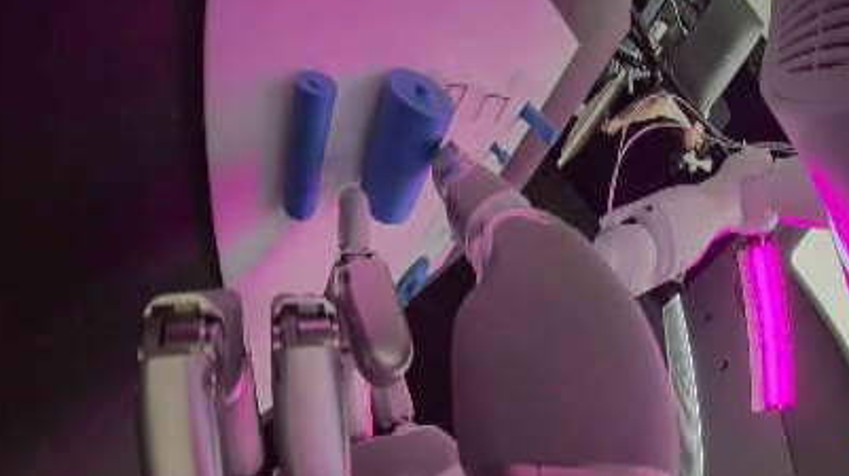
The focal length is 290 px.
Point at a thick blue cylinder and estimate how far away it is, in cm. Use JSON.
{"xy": [407, 140], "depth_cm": 12.1}
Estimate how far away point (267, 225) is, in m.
0.124
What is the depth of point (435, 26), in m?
0.117
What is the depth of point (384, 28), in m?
0.100
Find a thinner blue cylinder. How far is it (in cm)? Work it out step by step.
Pixel: (308, 140)
Opposite edges: (293, 218), (317, 72)
Apparent size = √((317 − 293)² + (218 − 72)²) = 148 px
Real size ≈ 5.0 cm
Depth = focal length × real size ÷ apparent size = 290 × 5.0 ÷ 148 = 9.8 cm
